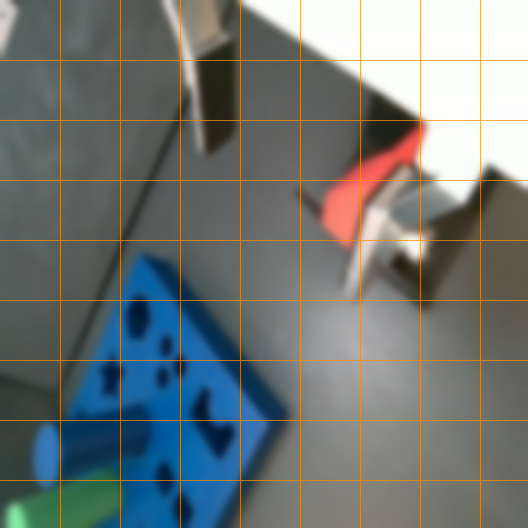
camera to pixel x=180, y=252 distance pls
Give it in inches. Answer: 17.2 inches
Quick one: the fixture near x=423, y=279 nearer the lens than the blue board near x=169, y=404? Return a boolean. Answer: True
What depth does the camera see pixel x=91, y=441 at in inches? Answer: 11.9 inches
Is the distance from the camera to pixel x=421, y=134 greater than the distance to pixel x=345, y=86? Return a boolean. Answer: False
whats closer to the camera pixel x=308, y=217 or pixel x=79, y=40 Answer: Pixel x=308, y=217
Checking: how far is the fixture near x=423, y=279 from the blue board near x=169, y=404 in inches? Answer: 10.7 inches
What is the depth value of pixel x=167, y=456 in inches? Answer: 13.5 inches
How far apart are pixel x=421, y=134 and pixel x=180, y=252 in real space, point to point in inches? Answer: 11.9 inches
